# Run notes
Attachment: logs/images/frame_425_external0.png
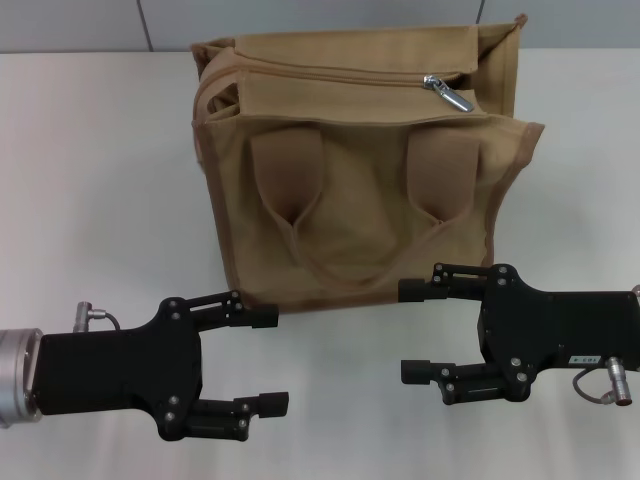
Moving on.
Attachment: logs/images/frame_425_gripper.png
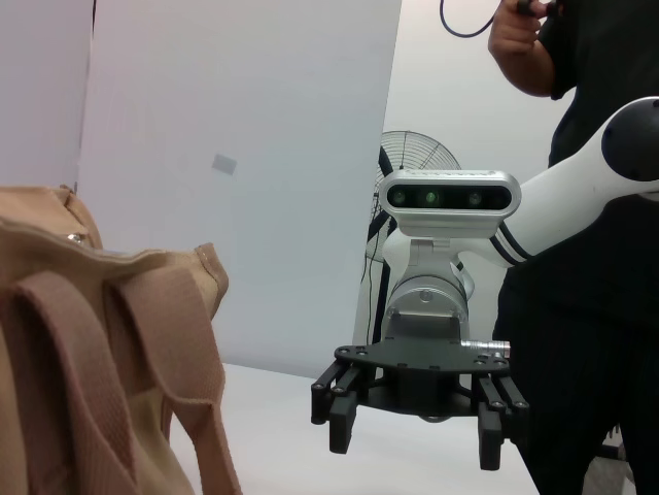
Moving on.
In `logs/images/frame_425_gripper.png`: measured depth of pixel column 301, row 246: 83 centimetres.
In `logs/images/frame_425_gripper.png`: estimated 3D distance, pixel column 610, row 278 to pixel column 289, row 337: 43 centimetres.
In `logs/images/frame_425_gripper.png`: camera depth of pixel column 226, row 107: 81 centimetres.
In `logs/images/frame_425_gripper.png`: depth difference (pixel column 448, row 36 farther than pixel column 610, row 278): 135 centimetres.
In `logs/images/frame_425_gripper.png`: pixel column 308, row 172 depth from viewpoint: 81 centimetres.
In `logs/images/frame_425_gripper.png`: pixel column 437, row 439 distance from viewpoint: 67 centimetres.
